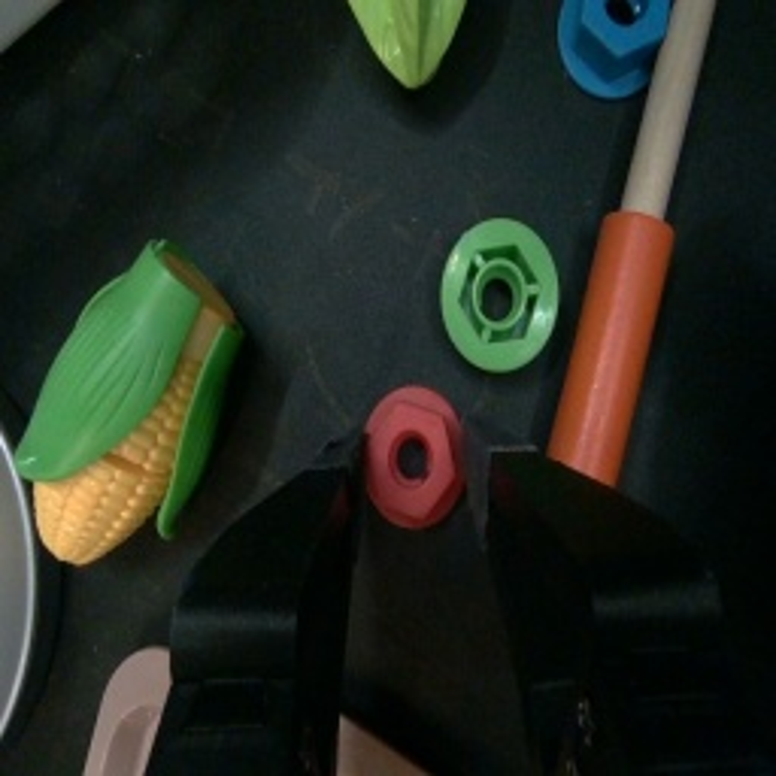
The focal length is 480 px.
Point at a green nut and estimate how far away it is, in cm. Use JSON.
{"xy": [495, 289], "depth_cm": 14.3}
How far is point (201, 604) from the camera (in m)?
0.072
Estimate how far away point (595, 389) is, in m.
0.130
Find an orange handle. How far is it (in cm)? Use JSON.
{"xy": [622, 313], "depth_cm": 12.8}
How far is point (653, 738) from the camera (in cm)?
6.4
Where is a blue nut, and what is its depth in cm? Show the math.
Position in the image: (604, 37)
Edges: (559, 50), (656, 50)
Size in pixels = 656 - 559 = 97 px
Actual size ≈ 2.7 cm
Distance from the camera = focal length * actual size / size in pixels = 480 * 2.7 / 97 = 13.4 cm
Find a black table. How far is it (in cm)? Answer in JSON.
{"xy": [274, 183], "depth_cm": 15.7}
